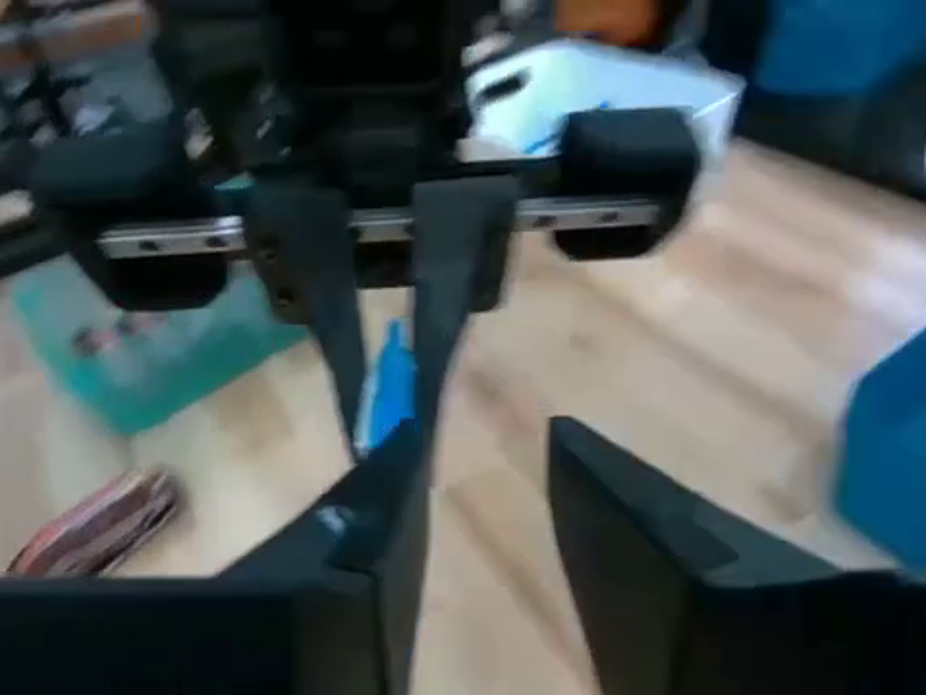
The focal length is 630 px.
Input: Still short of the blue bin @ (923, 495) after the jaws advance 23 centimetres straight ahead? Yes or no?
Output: no
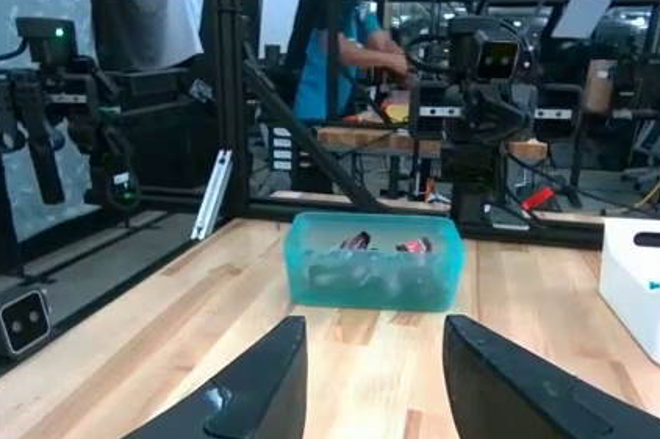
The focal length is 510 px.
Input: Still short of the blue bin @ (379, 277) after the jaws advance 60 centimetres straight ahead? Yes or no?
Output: no
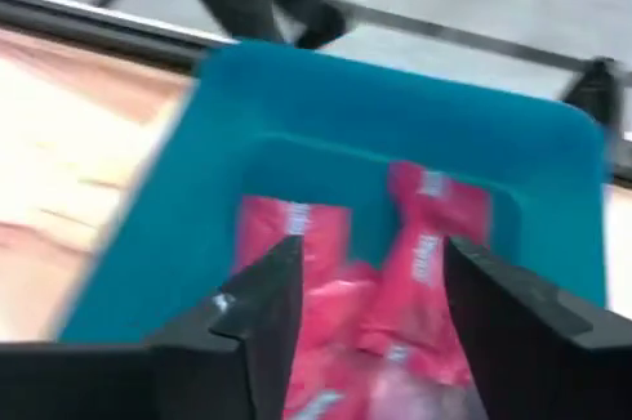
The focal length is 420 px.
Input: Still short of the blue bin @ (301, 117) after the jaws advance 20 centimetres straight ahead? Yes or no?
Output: no
